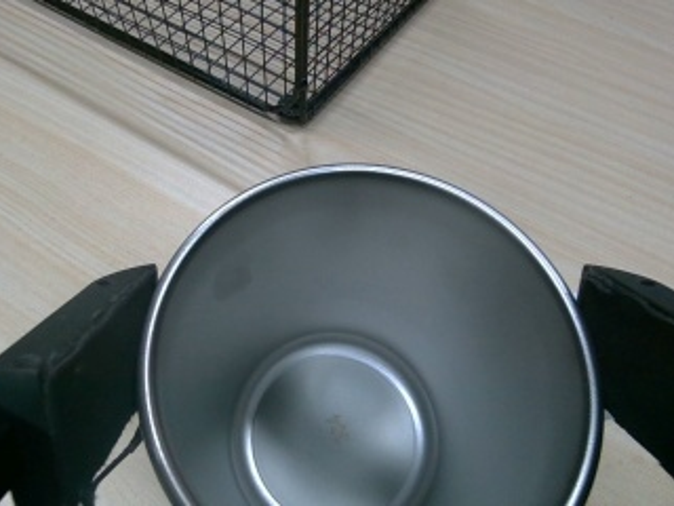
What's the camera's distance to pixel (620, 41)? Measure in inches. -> 12.9 inches
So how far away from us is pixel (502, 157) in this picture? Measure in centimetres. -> 25.7 centimetres
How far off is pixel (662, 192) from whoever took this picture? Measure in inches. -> 10.0 inches
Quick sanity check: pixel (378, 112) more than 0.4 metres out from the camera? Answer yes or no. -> no
